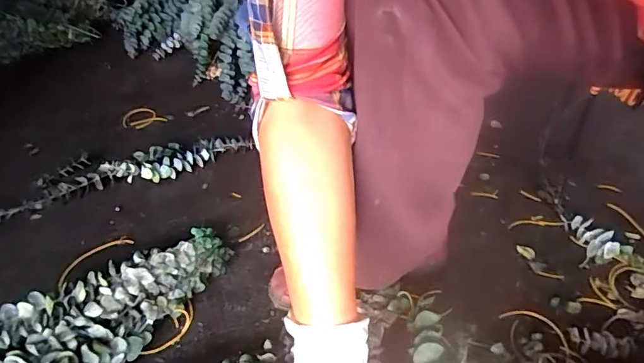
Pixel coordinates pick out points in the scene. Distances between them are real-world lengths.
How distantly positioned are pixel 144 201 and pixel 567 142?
670 millimetres

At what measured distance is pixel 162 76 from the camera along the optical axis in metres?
1.041

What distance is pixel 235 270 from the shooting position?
60.9cm

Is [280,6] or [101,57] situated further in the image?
[101,57]

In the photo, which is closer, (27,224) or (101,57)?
(27,224)

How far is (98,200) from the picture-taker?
0.724 m

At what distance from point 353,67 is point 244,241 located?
380 millimetres

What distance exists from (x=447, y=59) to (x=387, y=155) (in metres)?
0.100

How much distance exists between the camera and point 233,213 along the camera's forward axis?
2.253 ft

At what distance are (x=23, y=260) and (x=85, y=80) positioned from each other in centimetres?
55.2

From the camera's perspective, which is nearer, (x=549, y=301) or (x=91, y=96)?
(x=549, y=301)

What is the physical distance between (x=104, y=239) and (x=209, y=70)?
0.482 metres

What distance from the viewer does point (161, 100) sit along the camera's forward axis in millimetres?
964

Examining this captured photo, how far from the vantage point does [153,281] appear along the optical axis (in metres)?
0.546

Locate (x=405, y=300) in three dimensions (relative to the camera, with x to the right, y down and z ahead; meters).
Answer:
(0.094, 0.134, 0.525)

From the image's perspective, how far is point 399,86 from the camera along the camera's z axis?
12.62 inches

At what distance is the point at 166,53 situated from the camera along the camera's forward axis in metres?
1.086

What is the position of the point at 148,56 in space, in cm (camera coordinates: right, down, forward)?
(-40.8, -29.4, 109.8)

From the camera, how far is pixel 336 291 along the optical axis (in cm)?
33.1

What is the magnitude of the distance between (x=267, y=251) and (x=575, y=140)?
20.07 inches

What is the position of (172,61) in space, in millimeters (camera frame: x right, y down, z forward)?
(-344, -274, 1068)

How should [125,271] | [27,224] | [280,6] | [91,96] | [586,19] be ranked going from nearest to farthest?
[280,6] → [586,19] → [125,271] → [27,224] → [91,96]

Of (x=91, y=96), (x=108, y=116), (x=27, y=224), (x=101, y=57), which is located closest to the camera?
(x=27, y=224)
